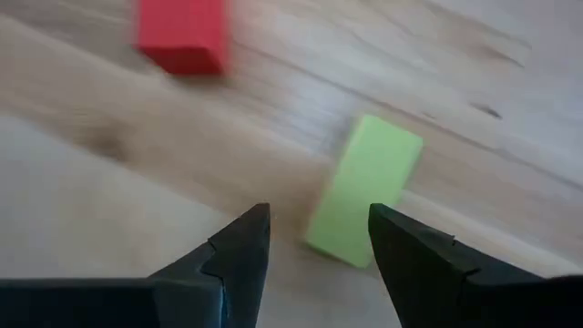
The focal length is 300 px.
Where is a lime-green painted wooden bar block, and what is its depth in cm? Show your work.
Pixel: (363, 186)
Endpoints: (333, 256), (392, 125)
Apparent span = √((392 - 333)² + (256 - 125)²) = 144 px
Real span ≈ 6.3 cm
Depth = focal length · real span / apparent span = 300 · 6.3 / 144 = 13.1 cm
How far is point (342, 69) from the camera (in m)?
0.139
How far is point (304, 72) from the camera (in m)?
0.138
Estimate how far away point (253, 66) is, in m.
0.138
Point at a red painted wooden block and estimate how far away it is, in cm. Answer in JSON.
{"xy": [182, 33], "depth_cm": 11.0}
